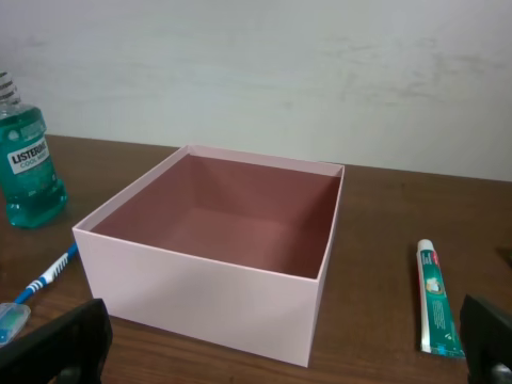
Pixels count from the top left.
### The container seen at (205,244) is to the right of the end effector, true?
No

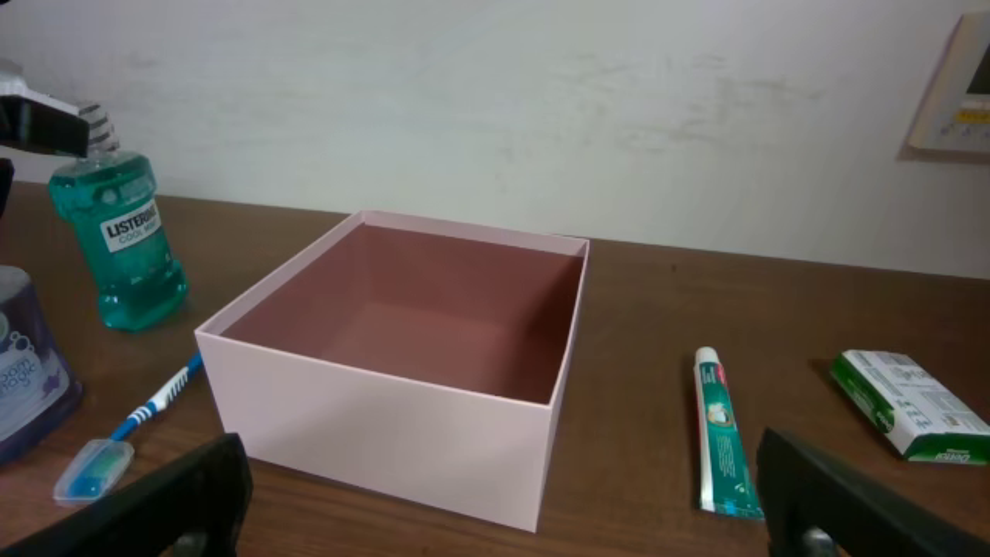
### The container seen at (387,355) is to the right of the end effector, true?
No

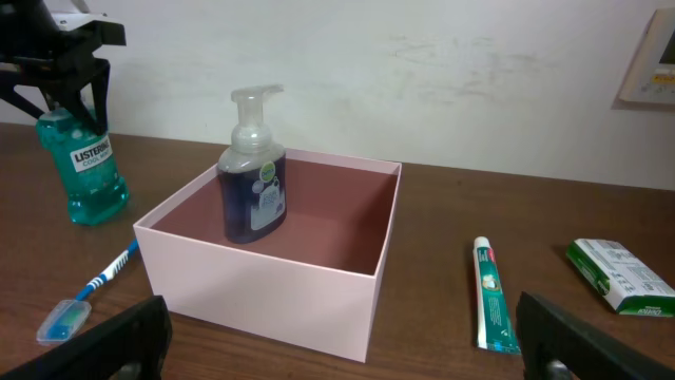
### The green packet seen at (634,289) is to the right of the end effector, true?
Yes

